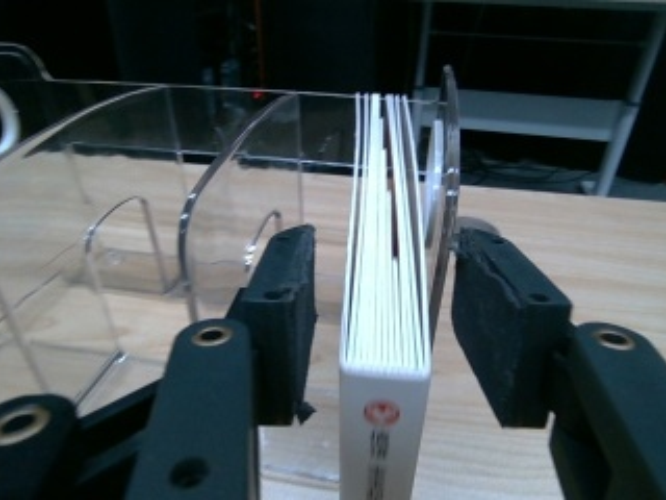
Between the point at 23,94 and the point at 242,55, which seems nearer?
the point at 23,94

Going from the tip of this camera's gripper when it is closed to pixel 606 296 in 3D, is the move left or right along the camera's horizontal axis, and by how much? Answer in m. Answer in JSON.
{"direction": "right", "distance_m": 0.168}

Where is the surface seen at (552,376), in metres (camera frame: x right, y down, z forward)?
(0.036, 0.021, 0.073)

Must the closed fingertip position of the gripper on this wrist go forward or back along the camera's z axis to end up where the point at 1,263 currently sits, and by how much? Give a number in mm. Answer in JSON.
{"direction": "forward", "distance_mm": 58}

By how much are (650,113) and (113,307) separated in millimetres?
2189

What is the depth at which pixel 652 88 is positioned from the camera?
5.785 ft

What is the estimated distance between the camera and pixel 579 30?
157.1 centimetres

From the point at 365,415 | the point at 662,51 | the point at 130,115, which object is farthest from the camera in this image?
the point at 662,51

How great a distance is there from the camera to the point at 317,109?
0.812ft

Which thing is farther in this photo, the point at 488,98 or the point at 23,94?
the point at 488,98

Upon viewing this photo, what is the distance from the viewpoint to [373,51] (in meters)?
1.561

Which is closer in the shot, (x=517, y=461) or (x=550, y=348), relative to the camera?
(x=550, y=348)

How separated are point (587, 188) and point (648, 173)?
332 mm

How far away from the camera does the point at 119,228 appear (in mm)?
370

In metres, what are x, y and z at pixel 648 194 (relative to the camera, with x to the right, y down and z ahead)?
(1.349, -0.236, 1.874)

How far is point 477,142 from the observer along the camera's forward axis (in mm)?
2004

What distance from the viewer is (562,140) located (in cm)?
188.2

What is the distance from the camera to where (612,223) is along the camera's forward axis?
1.212ft

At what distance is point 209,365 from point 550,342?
0.178 ft

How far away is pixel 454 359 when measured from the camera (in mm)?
249

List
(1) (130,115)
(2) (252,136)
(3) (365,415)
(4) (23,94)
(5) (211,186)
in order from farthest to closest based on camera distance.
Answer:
(4) (23,94)
(1) (130,115)
(2) (252,136)
(5) (211,186)
(3) (365,415)

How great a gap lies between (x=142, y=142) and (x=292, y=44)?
5.375ft

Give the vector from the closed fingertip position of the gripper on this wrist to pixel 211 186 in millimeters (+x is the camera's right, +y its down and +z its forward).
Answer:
(-53, -28, 41)

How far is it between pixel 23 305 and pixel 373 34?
1570mm

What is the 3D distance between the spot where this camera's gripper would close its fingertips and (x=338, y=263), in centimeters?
21.4

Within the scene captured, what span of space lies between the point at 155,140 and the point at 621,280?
316 millimetres

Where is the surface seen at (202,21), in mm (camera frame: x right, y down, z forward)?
(-467, -821, 1638)
